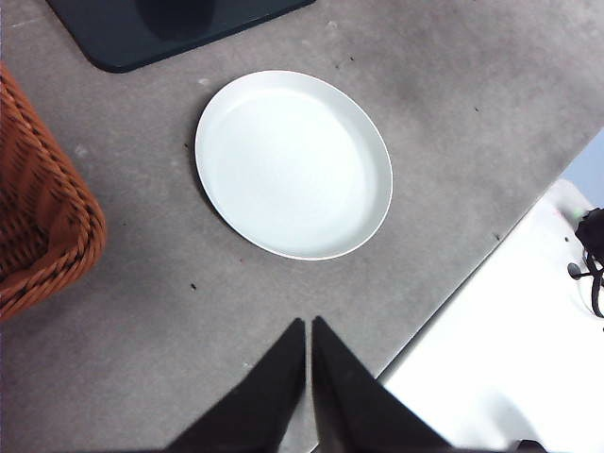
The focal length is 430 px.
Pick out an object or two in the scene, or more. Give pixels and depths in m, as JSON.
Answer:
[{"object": "white plate", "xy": [293, 163], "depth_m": 0.399}]

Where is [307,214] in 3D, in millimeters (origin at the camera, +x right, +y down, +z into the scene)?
(-2, -11, 388)

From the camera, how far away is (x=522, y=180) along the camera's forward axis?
1.677ft

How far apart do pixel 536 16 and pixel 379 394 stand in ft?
2.401

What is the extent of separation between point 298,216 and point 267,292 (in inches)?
2.91

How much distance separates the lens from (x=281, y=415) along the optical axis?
81mm

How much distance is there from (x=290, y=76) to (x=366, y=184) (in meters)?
0.128

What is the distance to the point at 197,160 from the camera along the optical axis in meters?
0.352

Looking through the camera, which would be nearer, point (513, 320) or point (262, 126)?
point (262, 126)

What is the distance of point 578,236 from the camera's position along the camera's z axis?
0.516 m

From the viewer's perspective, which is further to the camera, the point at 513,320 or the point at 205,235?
the point at 513,320

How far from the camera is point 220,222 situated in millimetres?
359

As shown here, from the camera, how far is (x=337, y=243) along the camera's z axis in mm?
386

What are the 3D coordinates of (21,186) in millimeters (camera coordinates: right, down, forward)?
(-194, -27, 290)

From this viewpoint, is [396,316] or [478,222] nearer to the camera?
[396,316]

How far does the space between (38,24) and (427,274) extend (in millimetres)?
408

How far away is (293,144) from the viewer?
40.5 centimetres

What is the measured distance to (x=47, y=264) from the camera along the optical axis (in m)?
0.256
